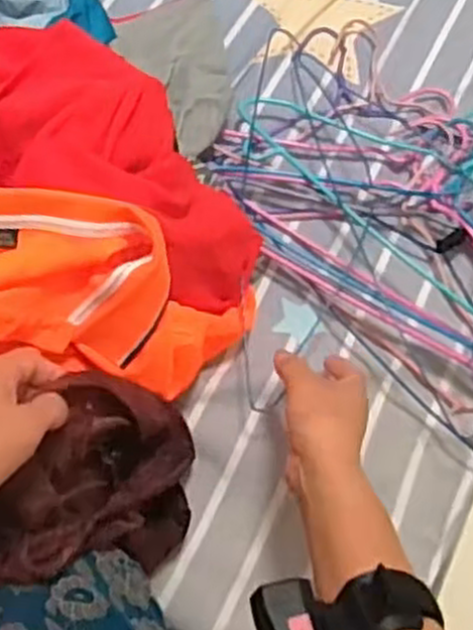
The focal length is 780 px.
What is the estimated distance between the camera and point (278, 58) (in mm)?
778

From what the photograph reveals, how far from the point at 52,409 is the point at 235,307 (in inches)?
9.68

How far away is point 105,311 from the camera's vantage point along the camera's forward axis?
0.570 metres

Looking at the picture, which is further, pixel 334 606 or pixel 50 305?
pixel 50 305

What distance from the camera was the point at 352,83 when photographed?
0.780 m

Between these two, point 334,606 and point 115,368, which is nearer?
point 334,606

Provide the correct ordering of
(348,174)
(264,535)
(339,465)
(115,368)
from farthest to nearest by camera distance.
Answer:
(348,174) → (264,535) → (115,368) → (339,465)

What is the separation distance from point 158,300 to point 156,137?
0.127 m

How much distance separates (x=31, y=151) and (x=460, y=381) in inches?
16.29

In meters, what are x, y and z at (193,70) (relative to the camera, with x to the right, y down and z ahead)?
(-0.044, -0.250, 0.770)

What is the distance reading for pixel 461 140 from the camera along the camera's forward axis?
0.755 meters

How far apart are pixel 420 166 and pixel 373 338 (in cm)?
17.6

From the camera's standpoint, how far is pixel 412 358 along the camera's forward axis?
2.315 feet

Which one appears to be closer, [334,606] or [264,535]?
[334,606]

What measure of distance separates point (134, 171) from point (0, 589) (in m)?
0.288

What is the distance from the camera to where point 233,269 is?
0.663 meters

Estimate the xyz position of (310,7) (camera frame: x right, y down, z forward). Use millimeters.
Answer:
(80, -329, 800)

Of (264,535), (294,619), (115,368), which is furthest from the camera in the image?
(264,535)

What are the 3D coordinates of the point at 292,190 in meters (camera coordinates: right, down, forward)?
(0.054, -0.122, 0.754)

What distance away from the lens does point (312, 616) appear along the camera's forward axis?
1.566 feet

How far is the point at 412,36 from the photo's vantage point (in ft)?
2.640

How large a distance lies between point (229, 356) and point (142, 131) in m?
0.222

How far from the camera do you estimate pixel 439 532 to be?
678mm
